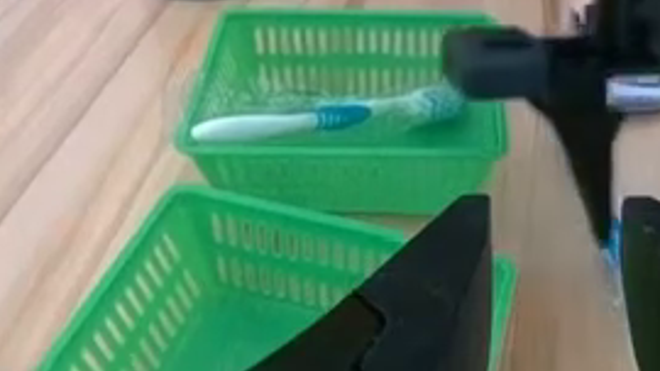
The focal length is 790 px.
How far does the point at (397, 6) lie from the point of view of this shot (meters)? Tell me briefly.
The distance from the camera to the point at (397, 6) is 0.538 m.
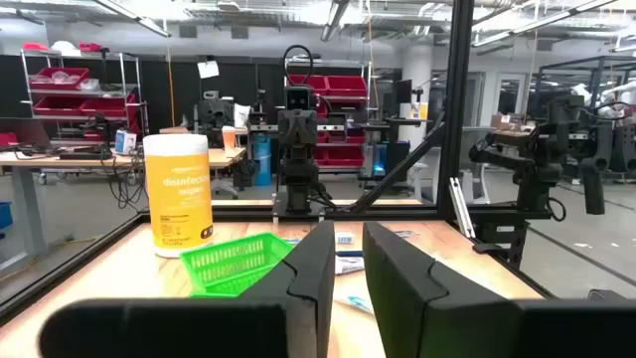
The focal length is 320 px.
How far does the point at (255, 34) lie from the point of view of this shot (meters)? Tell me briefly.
The distance from the camera to the point at (255, 34) is 4.679 m.
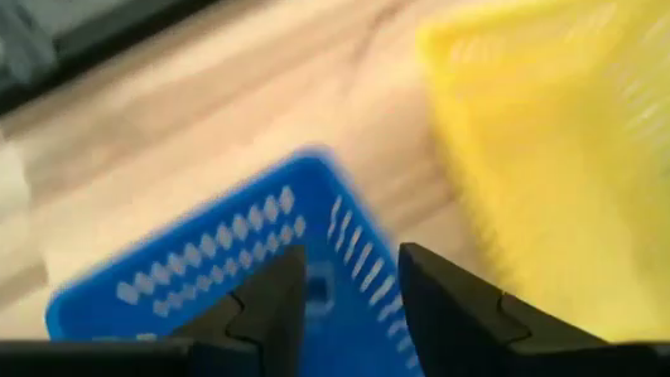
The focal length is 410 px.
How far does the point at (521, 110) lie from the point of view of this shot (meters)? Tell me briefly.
The distance from the camera to the point at (521, 110) is 0.212 m.
